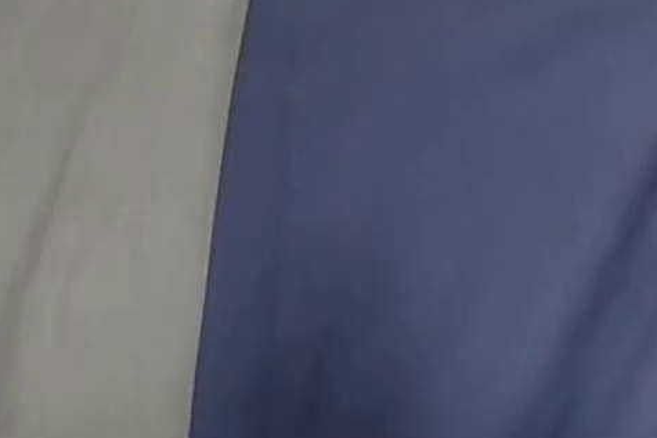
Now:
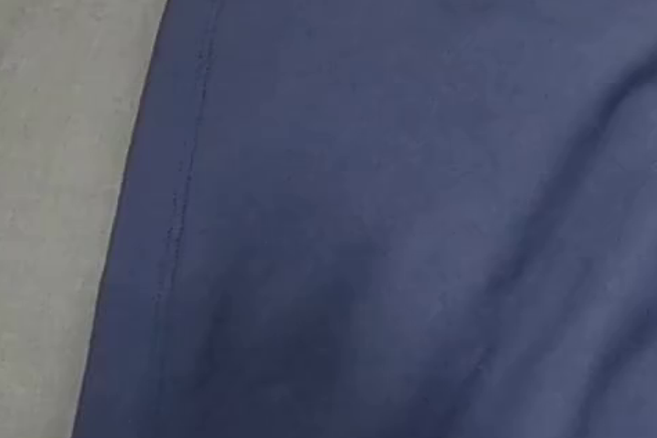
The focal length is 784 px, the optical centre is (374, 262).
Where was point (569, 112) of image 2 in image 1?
[631, 160]
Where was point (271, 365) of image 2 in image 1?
[371, 424]
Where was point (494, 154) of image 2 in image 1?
[565, 206]
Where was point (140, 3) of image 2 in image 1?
[209, 72]
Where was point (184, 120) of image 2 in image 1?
[265, 188]
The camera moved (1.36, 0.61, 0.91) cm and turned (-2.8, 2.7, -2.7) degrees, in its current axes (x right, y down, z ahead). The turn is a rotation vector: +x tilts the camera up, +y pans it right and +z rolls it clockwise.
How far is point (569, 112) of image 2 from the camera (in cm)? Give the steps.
Match in image 1: (631, 160)
Lens distortion: too large to triangulate
Estimated depth ≈ 26.0 cm
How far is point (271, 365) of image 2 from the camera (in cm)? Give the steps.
Match in image 1: (371, 424)
Lens distortion: small
Without the rotation = (371, 424) rotated by (2.8, -2.7, 2.7) degrees = (328, 383)
Parallax in x = 328 - 271 = 57 px
Pixels from centre = 328 - 374 = -46 px
Depth = (focal length × move right - pixels from centre × move ahead) / parallax = (784 × 1.36 - (-46) × 0.91) / 57 = (1066.24 - (-41.86)) / 57 = 1108.1 / 57 = 19.4 cm
